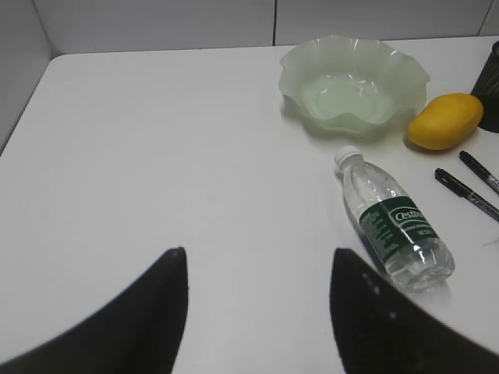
Q: How long is the bottle @ (391, 220), in centimeters?
A: The estimate for the length of the bottle @ (391, 220) is 17.8 cm.
Q: Does the bottle @ (391, 220) measure less than 3.2 cm from side to side? Return a boolean.
A: false
